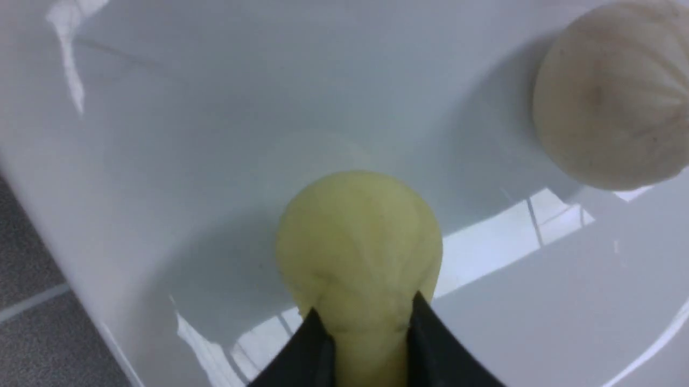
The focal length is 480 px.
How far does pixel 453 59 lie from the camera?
0.462 ft

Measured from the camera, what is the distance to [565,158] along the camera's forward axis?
141 mm

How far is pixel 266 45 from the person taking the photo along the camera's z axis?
12.6 cm

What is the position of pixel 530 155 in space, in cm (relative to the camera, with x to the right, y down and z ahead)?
(5.9, -1.4, 15.8)

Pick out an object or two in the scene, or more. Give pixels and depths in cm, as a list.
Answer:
- white plate (215, 107): 12.7 cm
- beige steamed bun (607, 97): 12.4 cm
- pale yellow steamed bun (357, 241): 10.5 cm

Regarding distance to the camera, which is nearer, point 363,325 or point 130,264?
point 363,325

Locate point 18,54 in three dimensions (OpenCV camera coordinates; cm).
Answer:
(-7.4, -3.3, 11.0)

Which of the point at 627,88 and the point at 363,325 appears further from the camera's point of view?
the point at 627,88

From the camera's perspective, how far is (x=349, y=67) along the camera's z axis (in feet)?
0.439

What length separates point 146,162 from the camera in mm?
126

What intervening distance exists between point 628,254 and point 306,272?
0.138m

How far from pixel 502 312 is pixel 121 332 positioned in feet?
0.408

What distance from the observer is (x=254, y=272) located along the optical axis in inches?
5.64

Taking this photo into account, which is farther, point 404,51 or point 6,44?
point 404,51

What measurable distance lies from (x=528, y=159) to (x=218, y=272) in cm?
10.3

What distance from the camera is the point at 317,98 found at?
13.4cm

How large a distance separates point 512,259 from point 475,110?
5.6 centimetres

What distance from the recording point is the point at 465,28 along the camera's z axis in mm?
139
